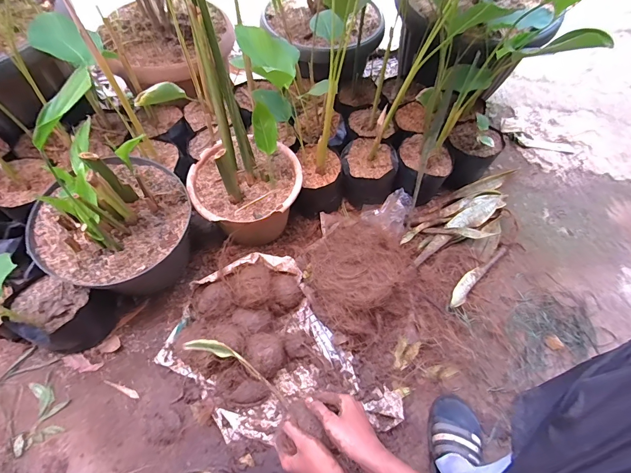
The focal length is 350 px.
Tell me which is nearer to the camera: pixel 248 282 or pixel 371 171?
pixel 248 282

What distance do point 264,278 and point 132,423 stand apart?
1.413ft

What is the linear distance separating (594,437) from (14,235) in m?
1.16

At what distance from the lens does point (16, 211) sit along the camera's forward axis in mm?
863

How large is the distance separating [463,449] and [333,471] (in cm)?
36.8

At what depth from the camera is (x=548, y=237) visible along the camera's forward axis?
100.4 centimetres

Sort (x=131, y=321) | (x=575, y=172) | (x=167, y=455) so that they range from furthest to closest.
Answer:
(x=575, y=172), (x=131, y=321), (x=167, y=455)

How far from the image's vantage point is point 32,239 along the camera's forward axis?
0.73 meters

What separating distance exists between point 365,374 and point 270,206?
1.502ft

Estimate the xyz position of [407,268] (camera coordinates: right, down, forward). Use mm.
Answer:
(239, 82, 899)

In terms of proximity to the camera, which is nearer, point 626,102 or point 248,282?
point 248,282

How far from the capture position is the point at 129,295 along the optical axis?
90.0 centimetres

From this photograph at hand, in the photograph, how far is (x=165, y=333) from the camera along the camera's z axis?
2.832ft

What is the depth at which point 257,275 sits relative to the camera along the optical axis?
0.83 metres

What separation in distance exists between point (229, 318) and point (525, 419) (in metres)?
0.62

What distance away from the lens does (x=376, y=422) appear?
0.76 m

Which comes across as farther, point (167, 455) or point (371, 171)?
point (371, 171)

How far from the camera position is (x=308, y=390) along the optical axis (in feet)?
2.67

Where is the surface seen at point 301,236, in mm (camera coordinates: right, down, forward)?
(-41, -1, 1013)

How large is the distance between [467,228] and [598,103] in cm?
82.3

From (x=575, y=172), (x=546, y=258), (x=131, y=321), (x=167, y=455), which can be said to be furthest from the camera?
(x=575, y=172)

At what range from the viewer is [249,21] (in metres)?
1.07

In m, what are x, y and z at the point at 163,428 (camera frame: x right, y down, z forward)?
(-0.329, 0.414, 0.748)
